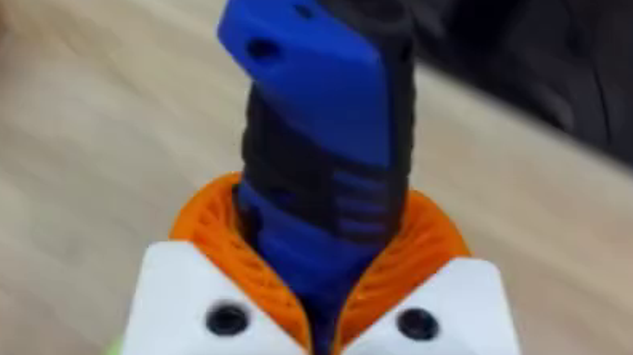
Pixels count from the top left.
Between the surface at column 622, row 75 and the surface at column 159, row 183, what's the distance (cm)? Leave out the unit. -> 168.1
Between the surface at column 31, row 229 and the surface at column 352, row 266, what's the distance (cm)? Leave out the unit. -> 51.0
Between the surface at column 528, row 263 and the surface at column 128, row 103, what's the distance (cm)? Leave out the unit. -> 44.4
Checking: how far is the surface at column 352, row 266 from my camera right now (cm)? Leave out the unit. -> 12.9
